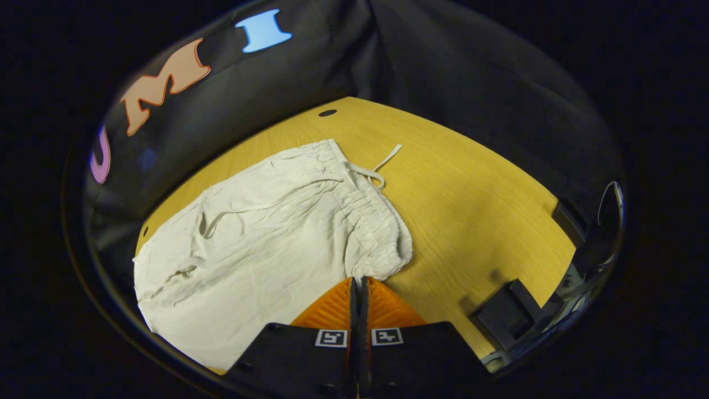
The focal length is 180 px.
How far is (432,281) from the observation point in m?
0.14

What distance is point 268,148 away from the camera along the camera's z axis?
0.39 metres

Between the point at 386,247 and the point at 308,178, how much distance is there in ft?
0.56

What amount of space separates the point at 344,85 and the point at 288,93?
8.35 inches

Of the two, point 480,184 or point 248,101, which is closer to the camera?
point 480,184

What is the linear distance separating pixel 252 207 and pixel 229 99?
1.421 feet

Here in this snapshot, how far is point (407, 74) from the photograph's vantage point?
0.55 meters

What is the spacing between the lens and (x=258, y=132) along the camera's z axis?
49.8cm

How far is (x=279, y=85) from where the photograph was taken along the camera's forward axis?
1.352 feet

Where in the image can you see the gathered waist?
(383,234)

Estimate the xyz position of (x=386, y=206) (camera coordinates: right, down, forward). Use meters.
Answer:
(0.035, 0.009, 0.197)

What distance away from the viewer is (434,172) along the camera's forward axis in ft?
0.76

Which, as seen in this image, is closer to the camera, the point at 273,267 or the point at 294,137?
the point at 273,267

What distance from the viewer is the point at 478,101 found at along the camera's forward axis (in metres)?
0.44

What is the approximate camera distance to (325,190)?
238 millimetres

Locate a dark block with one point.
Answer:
(509, 315)

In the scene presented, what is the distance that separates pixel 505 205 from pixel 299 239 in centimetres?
26.0

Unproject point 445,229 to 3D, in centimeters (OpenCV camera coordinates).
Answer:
(9.7, 3.6, 17.0)

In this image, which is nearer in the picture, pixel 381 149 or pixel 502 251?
pixel 502 251

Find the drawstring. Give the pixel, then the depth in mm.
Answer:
[373, 172], 244 mm
